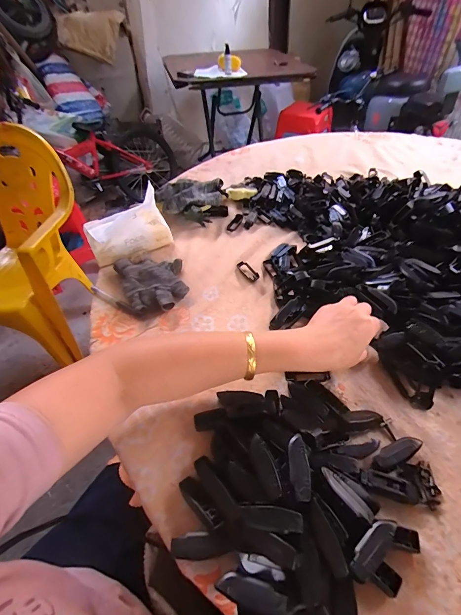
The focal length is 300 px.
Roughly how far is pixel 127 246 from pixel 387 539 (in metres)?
0.511

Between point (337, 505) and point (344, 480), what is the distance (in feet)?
0.074

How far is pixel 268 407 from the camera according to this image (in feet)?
1.084

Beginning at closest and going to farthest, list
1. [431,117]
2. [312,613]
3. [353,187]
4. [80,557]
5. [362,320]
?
[312,613] < [362,320] < [80,557] < [353,187] < [431,117]

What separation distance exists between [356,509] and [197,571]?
5.95 inches

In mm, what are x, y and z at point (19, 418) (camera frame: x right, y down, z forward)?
(-165, 87, 239)

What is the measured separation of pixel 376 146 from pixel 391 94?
58.21 inches

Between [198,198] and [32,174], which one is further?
[32,174]

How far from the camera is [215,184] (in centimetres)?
61.1

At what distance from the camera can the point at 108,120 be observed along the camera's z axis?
2.011 meters

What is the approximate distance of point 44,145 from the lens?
3.060 feet

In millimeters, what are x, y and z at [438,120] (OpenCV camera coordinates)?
(1122, -1008, 1645)

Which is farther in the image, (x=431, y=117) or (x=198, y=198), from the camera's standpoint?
(x=431, y=117)

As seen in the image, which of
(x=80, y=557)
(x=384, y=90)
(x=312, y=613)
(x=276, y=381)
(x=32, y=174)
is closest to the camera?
(x=312, y=613)

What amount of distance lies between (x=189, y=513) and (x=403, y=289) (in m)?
0.373

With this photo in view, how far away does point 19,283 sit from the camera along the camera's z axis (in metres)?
1.047

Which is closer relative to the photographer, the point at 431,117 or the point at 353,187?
the point at 353,187

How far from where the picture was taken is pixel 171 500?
30.5 centimetres

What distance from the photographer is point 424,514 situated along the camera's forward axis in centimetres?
29.1

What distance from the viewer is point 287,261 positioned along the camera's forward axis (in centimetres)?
51.8

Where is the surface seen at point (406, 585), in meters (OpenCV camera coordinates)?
(0.151, 0.237, 0.260)

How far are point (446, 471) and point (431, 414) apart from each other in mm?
59

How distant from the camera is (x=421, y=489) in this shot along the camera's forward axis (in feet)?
0.988
